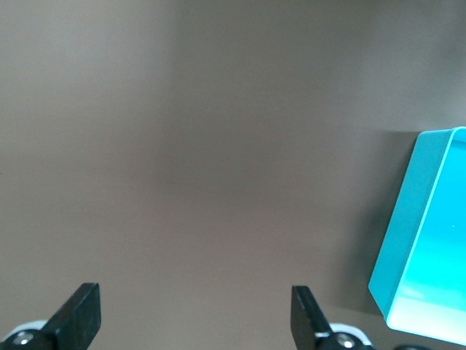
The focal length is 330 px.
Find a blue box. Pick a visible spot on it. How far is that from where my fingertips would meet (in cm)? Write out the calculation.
Where the fingertips would meet: pixel (198, 291), depth ≈ 16.4 cm
Blue box: pixel (429, 281), depth ≈ 59.3 cm
Ahead = object depth - fingertip depth = 59.3 - 16.4 = 42.9 cm
Right of the fingertips ≈ 39.5 cm
Down from the fingertips ≈ 14.0 cm
Straight-line distance = sqrt(ahead^2 + right^2 + down^2) = sqrt(42.9^2 + 39.5^2 + 14.0^2) = 60.0 cm
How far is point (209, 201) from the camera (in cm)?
57.8
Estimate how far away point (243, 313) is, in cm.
61.6
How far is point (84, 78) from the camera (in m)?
0.549
